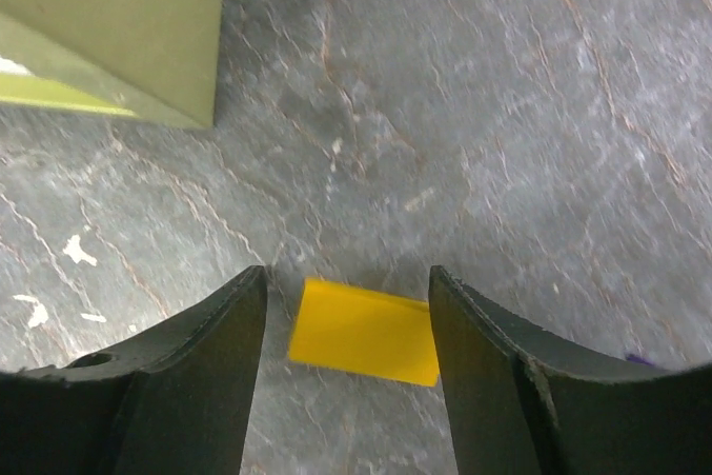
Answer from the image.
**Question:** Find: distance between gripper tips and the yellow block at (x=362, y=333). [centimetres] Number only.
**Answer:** 2.0

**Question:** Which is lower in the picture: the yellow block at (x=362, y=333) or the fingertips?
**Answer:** the yellow block at (x=362, y=333)

